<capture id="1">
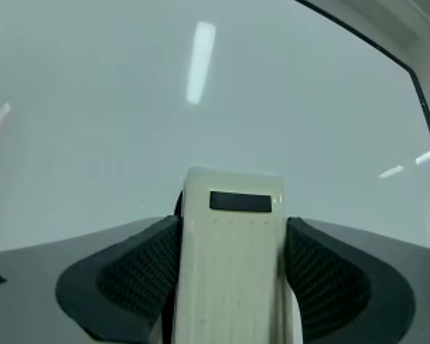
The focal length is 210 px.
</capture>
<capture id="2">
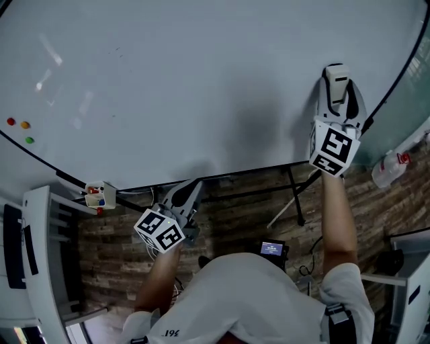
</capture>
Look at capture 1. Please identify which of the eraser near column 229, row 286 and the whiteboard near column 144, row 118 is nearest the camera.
eraser

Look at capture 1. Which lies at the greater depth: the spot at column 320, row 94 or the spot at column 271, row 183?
spot at column 320, row 94

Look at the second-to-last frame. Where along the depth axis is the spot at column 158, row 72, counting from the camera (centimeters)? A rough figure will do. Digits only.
15

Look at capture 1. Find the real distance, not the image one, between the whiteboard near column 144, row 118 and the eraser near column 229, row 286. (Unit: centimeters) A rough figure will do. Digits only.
11

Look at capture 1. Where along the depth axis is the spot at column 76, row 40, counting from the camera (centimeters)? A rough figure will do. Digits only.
14

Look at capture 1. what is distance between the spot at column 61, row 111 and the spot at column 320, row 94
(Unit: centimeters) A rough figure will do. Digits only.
23

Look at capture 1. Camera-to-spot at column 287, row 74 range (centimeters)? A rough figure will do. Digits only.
19

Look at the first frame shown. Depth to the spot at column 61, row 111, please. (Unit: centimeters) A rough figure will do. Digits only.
13

